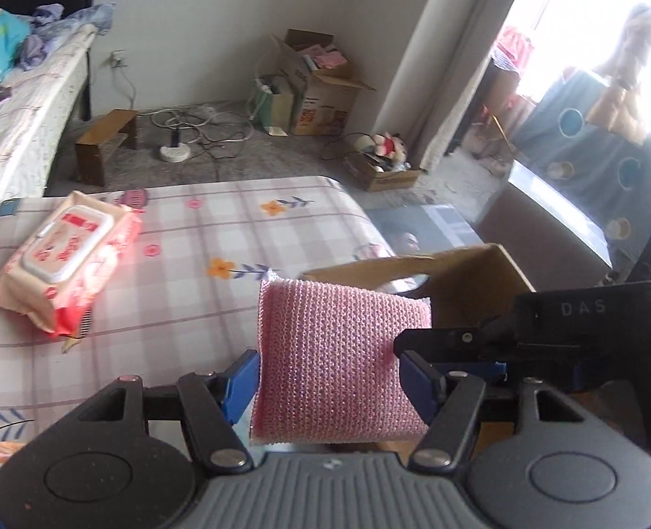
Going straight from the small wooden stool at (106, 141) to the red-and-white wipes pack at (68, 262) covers 99 cm.
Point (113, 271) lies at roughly 36 cm from the camera.
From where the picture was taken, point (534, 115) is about 193 cm away.
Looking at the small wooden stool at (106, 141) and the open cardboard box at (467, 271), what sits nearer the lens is the open cardboard box.
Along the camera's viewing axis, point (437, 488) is 5 cm out.
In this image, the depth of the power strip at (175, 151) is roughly 127 cm.
